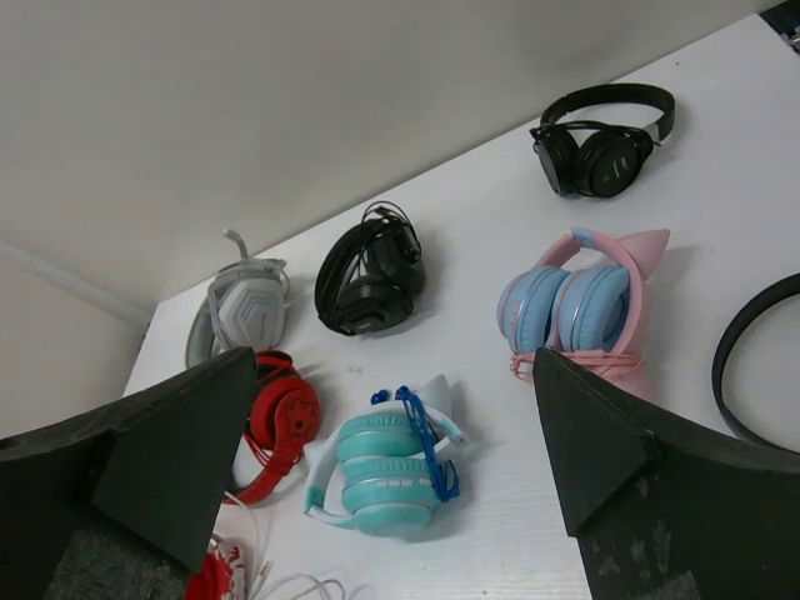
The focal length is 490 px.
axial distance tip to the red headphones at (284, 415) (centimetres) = 16.3
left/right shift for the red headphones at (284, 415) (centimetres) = 13.3 to the left
